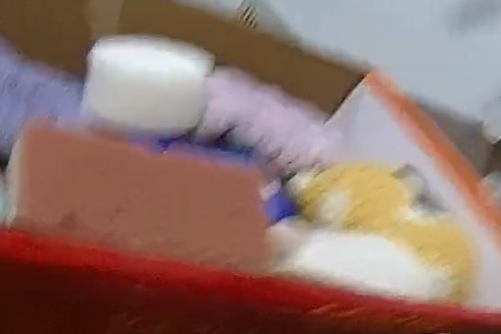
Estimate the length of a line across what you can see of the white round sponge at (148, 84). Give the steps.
Physical span ≈ 6.0 cm
Edge pixels: (86, 76), (206, 93)
Span in the image = sqrt((206 - 86)^2 + (93 - 76)^2) = 121 px
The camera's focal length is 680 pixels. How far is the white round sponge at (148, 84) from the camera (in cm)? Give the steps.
Depth = focal length * physical span / span in the image = 680 * 6.0 / 121 = 33.7 cm
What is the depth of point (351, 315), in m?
0.215
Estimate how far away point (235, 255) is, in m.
0.247
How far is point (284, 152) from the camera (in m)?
0.360
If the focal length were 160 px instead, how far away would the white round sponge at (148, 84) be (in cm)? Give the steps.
Depth = focal length * physical span / span in the image = 160 * 6.0 / 121 = 7.9 cm
